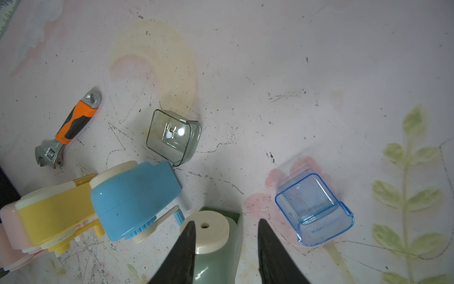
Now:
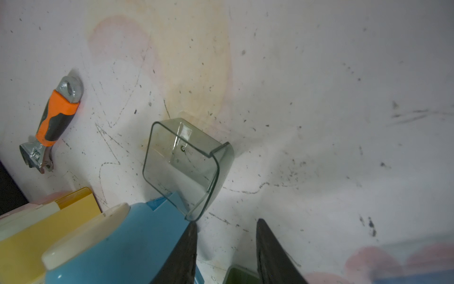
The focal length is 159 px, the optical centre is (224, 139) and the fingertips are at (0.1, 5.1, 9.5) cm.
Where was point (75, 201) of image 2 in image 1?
[87, 181]
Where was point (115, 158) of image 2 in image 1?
[121, 146]
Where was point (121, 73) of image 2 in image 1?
[132, 87]
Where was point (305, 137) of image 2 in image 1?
[235, 114]
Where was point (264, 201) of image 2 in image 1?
[220, 155]
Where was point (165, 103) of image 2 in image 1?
[160, 103]
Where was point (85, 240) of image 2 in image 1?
[115, 170]
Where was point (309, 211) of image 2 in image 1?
[243, 155]
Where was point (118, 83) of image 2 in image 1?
[129, 93]
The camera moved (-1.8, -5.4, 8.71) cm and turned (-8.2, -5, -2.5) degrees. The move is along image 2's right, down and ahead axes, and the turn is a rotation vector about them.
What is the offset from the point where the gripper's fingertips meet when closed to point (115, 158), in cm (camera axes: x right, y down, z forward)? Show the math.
Match in image 1: (121, 146)
Lens distortion: small
With the camera's turn undone = (121, 146) rotated by (8.2, 5, 2.5) degrees = (139, 119)
Disparity in y = 119 - 158 = -39 px
Pixels from centre = 119 - 139 = -20 px
Depth = (focal length × move down - pixels from centre × move ahead) / disparity = (159 × (-5.4) - (-20) × 8.71) / (-39) = (-858.6 - (-174.2)) / (-39) = -684.4 / (-39) = 17.5 cm
Right of the camera = (x - centre x) × depth / focal length = (115 - 224) × 17.5 / 159 = -12.0 cm
Down from the camera = (y - centre y) × depth / focal length = (158 - 139) × 17.5 / 159 = 2.1 cm
From the fingertips = (right, down, depth) - fingertips = (-12.0, 2.1, 17.5) - (0.1, 5.1, 9.5) = (-12.1, -3.0, 8.0) cm
Would the fingertips close on that exact spot? no
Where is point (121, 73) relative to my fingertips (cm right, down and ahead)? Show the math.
Match in image 1: (132, 87)
Lens distortion: small
With the camera's turn undone = (132, 87) rotated by (8.2, 5, 2.5) degrees = (148, 60)
Disparity in x = 148 - 121 = 27 px
Pixels from centre = 148 - 224 = -76 px
Depth = (focal length × move right - pixels from centre × move ahead) / disparity = (159 × (-1.8) - (-76) × 8.71) / 27 = (-286.2 - (-661.96)) / 27 = 375.76 / 27 = 13.9 cm
Right of the camera ≈ -9.0 cm
Down from the camera ≈ -5.3 cm
From the fingertips = (right, down, depth) - fingertips = (-9.0, -5.3, 13.9) - (0.1, 5.1, 9.5) = (-9.1, -10.4, 4.4) cm
Would the fingertips close on that exact spot? no
